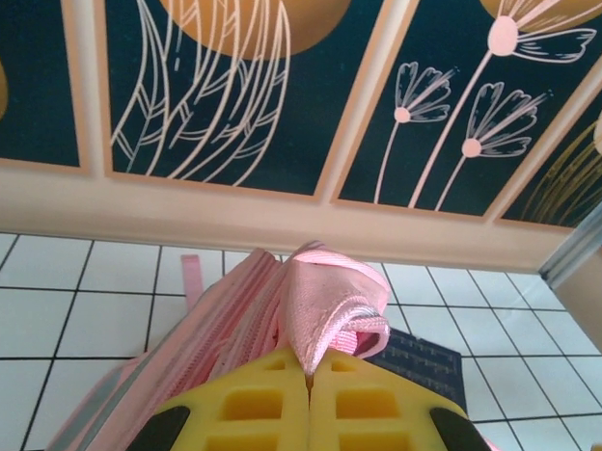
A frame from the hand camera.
The estimated depth of pixel [489, 166] from the camera is 65.7 cm.
Pixel [540, 287] has a depth from the camera of 81.0 cm.
Seen from the camera, pixel [600, 163] lies at a depth of 69.7 cm.
Between pixel [155, 35] and pixel [332, 125], the nearer to the camera turns out to be pixel [155, 35].
The depth of pixel [312, 129] is 55.5 cm.
The estimated depth of pixel [116, 183] from the camera is 55.8 cm.
Pixel [116, 183] and pixel [489, 166] are 60.7 cm apart.
